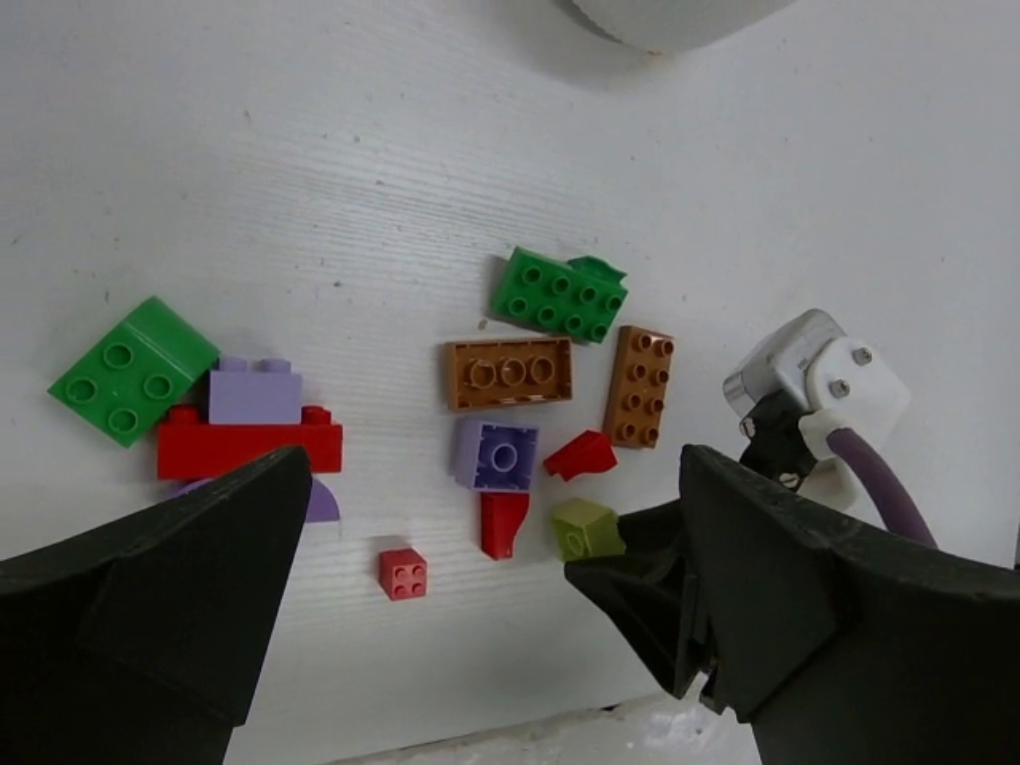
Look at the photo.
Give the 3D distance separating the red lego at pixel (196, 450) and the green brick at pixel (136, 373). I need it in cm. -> 3.4 cm
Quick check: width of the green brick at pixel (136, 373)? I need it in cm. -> 3.0 cm
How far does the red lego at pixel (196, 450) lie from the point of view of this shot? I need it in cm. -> 21.8 cm
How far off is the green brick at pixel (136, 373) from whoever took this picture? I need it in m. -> 0.217 m
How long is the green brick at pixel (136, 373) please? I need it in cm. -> 4.7 cm
